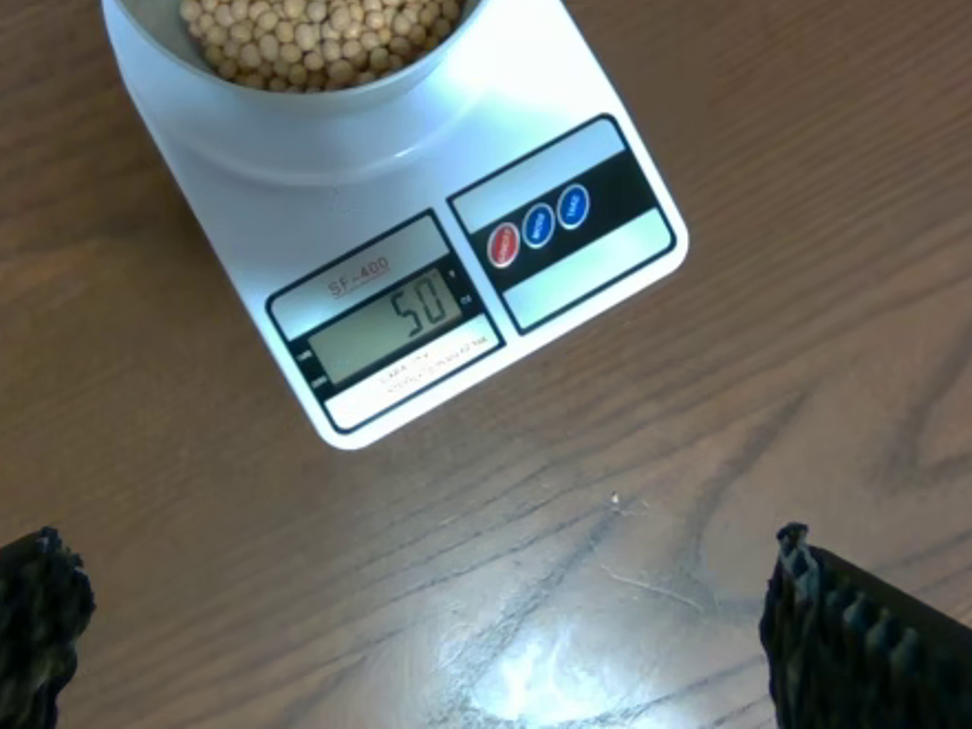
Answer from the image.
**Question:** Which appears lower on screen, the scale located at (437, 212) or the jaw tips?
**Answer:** In the photo, the jaw tips appear lower than the scale located at (437, 212).

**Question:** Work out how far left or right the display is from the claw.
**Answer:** Roughly 0.5 cm to the left for the display.

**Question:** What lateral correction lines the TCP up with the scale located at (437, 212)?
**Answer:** Just about 0.2 cm to the right.

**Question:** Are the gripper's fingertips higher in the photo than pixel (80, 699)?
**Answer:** Yes.

